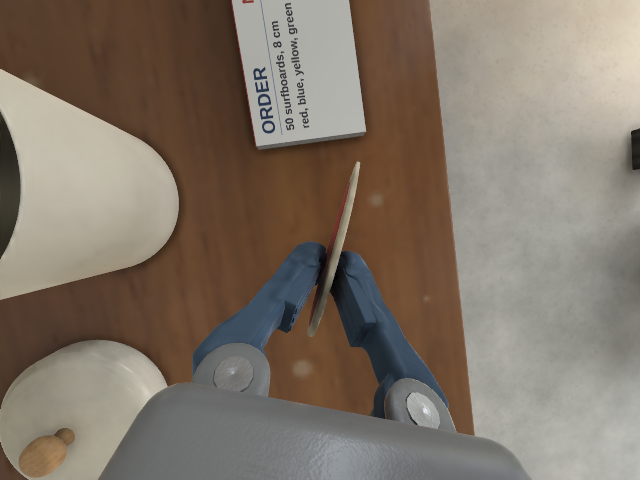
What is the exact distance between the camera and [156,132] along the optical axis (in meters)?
0.165

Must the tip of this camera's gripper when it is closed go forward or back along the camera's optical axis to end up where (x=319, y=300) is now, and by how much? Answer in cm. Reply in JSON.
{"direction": "back", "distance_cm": 2.0}

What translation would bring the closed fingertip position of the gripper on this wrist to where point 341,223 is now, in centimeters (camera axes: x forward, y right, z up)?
(-1.9, 0.6, 1.9)

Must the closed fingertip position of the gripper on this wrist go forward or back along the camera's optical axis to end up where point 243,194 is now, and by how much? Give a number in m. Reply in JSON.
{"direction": "forward", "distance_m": 0.049}

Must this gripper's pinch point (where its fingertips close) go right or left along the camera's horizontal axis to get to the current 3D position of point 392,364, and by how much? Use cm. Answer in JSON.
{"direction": "right", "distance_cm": 2.0}

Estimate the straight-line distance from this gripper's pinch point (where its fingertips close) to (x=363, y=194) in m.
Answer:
0.077

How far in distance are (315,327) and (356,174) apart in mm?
72

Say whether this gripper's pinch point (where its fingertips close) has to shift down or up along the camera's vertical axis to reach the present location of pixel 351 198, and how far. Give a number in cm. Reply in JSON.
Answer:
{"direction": "up", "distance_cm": 3.0}

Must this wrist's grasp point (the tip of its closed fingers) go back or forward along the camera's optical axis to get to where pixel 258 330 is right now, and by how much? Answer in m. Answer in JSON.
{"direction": "back", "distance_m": 0.050}

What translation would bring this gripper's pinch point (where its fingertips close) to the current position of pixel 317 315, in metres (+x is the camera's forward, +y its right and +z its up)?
(-0.020, -0.005, -0.021)

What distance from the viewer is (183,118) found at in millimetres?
165

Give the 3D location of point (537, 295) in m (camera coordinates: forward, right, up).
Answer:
(1.060, 0.970, -0.247)

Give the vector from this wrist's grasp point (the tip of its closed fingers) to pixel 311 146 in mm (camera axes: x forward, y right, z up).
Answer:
(50, -10, 80)

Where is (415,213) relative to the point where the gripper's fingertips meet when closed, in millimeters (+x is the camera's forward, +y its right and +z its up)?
(58, 69, 32)

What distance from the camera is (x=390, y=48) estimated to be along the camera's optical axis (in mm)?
170

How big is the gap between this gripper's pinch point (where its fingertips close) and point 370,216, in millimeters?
72

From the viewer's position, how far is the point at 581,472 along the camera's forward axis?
3.751ft

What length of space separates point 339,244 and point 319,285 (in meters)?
0.024

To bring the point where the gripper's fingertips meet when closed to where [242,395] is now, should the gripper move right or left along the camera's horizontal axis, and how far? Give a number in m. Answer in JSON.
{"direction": "left", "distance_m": 0.018}
